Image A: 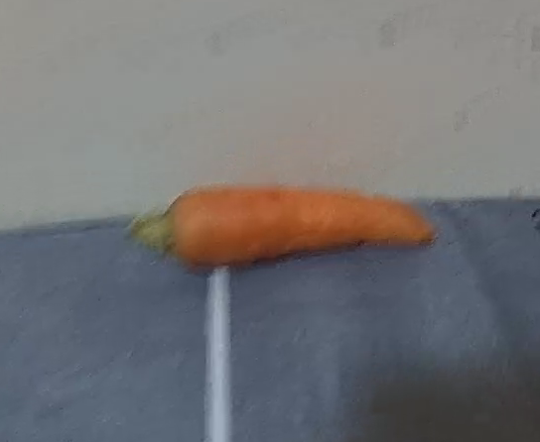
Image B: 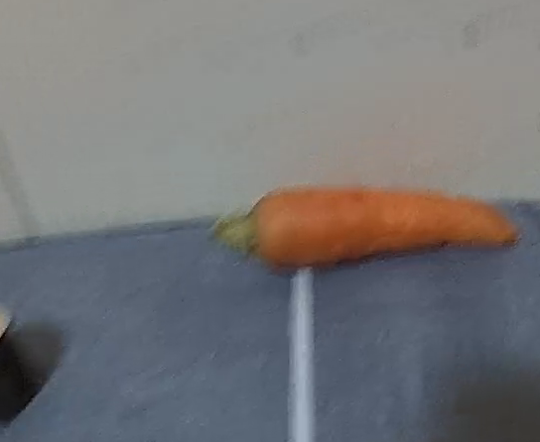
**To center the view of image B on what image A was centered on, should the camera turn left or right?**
right

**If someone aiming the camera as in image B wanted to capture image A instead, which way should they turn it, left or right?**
right

